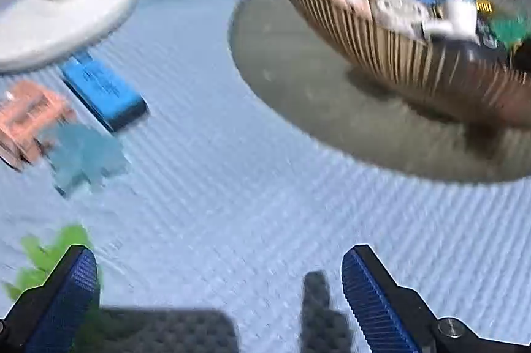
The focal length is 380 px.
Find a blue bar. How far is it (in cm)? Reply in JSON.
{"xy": [105, 87], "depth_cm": 21.8}
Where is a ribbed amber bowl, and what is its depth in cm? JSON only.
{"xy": [427, 66], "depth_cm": 12.4}
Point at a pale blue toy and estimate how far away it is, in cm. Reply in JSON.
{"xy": [87, 161], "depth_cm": 18.1}
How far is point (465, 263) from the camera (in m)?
0.131
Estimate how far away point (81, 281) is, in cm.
10.0
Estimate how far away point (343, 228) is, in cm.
15.2
